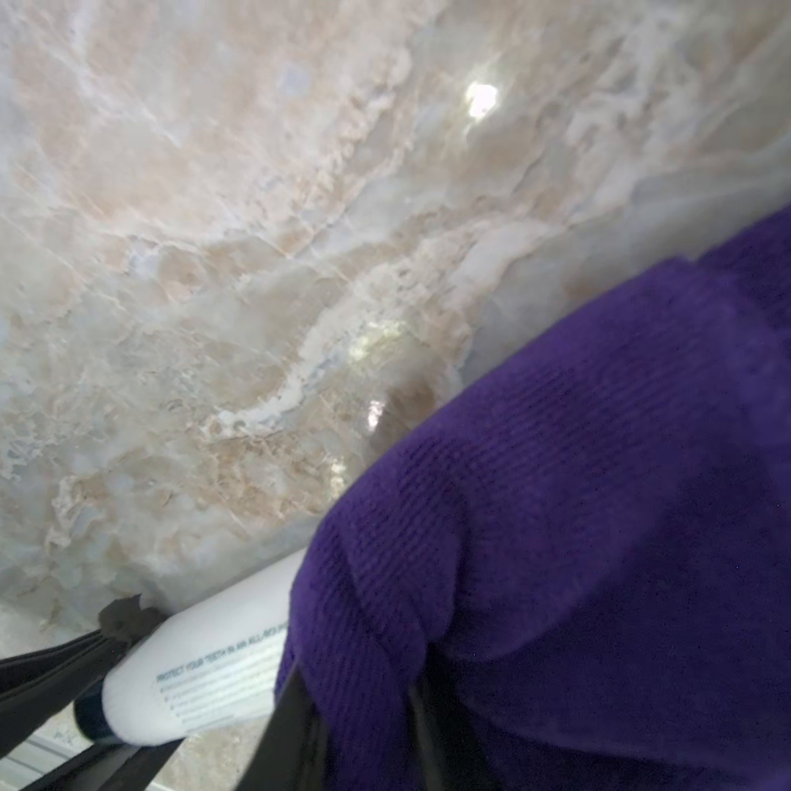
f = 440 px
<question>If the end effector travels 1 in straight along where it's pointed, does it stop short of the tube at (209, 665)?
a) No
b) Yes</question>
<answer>a</answer>
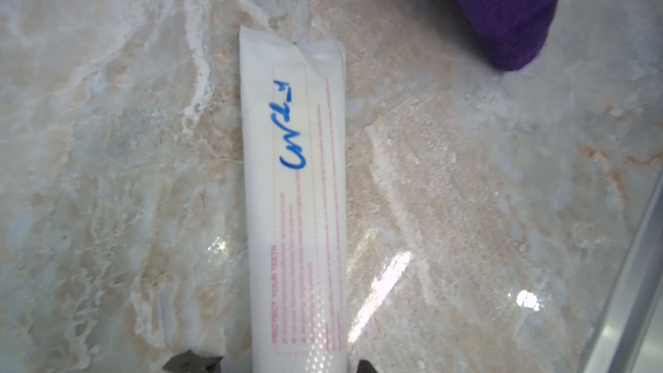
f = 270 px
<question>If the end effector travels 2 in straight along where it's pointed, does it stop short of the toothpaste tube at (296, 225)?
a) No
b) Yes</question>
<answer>a</answer>
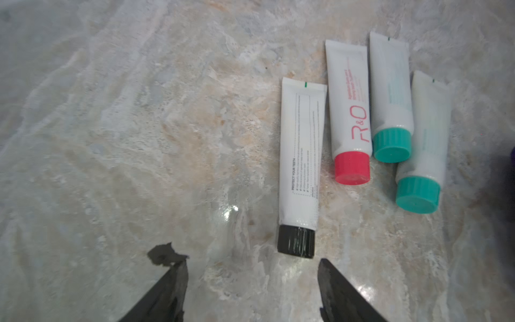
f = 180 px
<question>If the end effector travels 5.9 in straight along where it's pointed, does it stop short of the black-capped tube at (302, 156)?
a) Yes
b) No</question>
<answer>b</answer>
